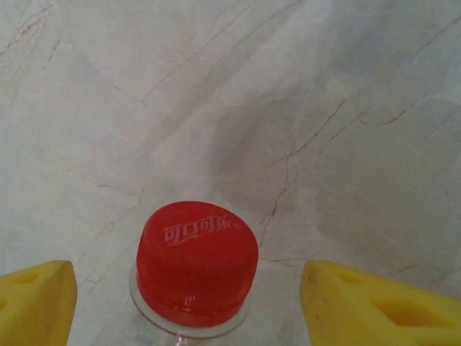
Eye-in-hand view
For my lab report, what is the width of the red cap?
1.1 inches.
Distance of the red cap from the lens?
3.1 inches.
